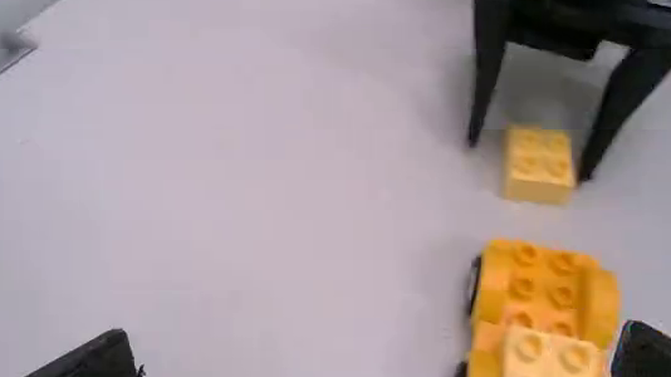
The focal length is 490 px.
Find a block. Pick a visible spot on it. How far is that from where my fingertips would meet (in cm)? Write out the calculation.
Where the fingertips would meet: pixel (373, 352), depth ≈ 9.5 cm
Block: pixel (540, 170), depth ≈ 25.1 cm
Forward = object depth - fingertip depth = 25.1 - 9.5 = 15.6 cm
Right of the fingertips ≈ 8.6 cm
Down from the fingertips ≈ -3.7 cm
Straight-line distance = √(forward² + right² + down²) = √(15.6² + 8.6² + (-3.7)²) = 18.2 cm
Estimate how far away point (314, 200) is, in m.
0.27
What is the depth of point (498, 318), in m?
0.20
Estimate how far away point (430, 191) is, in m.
0.27
